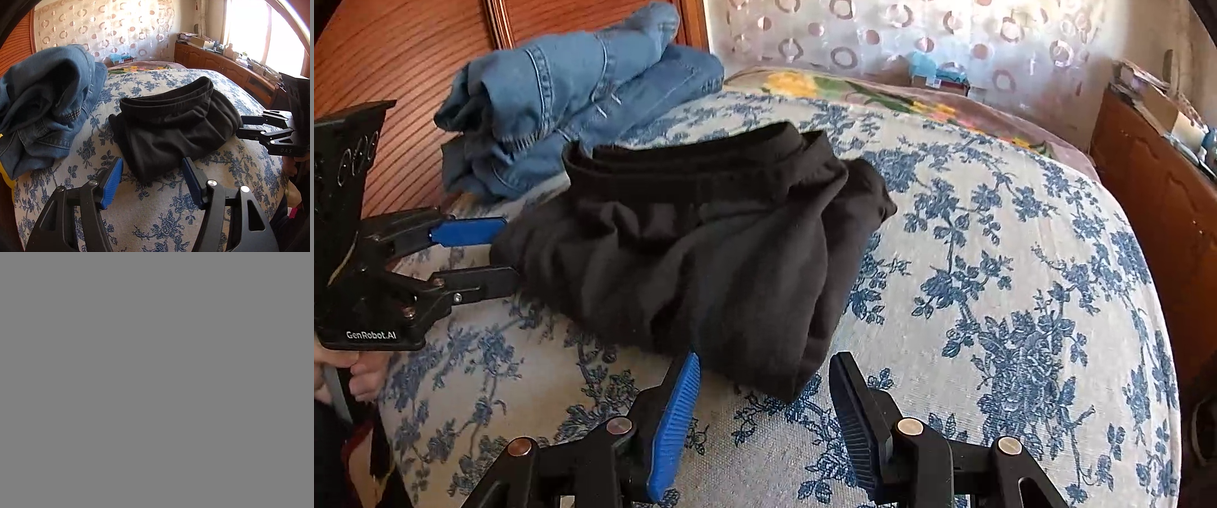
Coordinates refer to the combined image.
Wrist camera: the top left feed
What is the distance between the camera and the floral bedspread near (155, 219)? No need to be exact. The floral bedspread near (155, 219) sits about 0.10 meters away.
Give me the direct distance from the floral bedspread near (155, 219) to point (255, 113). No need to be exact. About 0.34 meters.
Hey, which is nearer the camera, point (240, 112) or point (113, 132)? I'd say point (113, 132).
